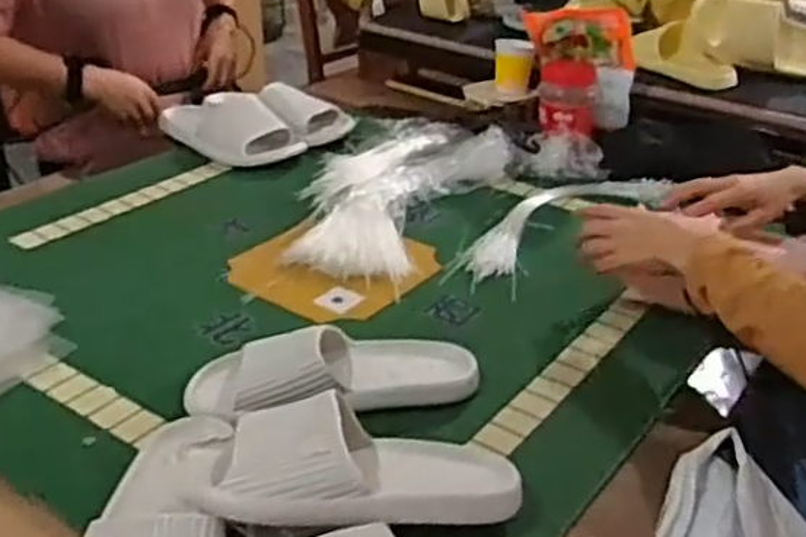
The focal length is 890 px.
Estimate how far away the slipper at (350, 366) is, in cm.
85.4
